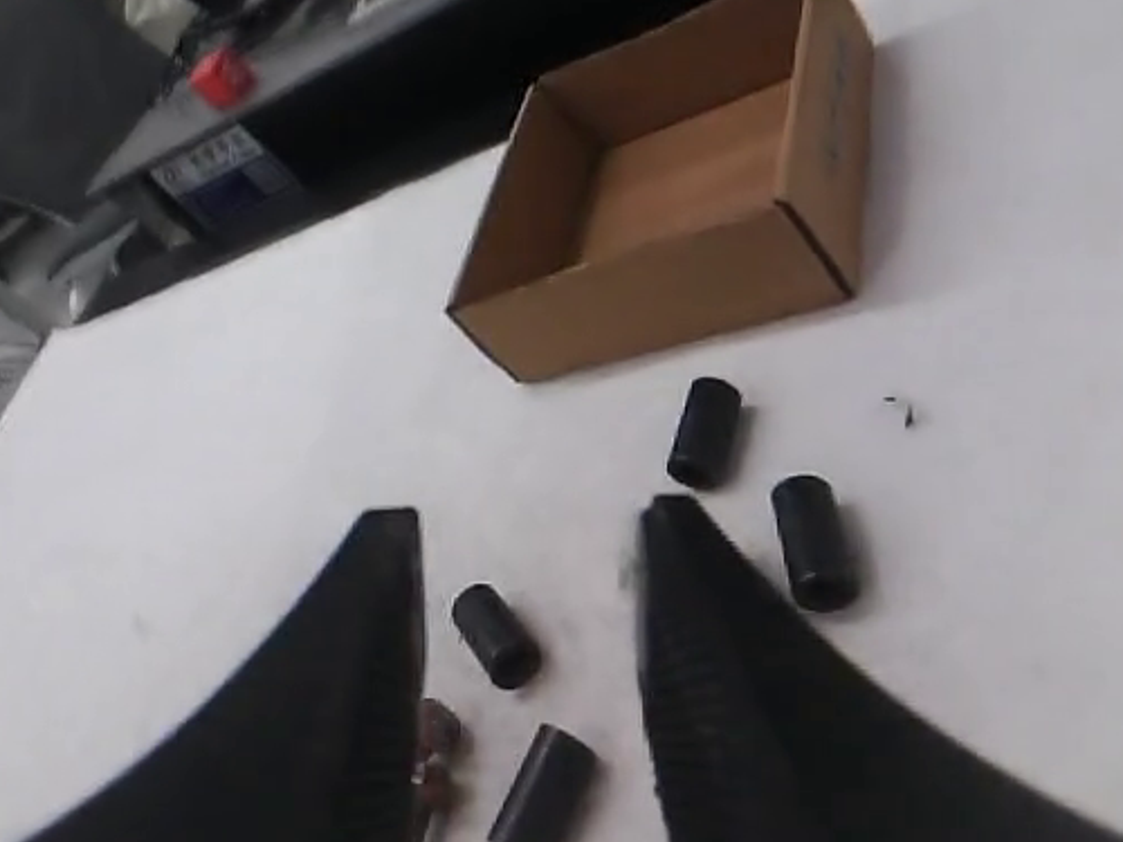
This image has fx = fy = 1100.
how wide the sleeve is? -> 1.7 cm.
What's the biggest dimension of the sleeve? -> 3.5 cm.
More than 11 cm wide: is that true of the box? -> Yep.
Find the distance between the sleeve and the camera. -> 33.9 cm.
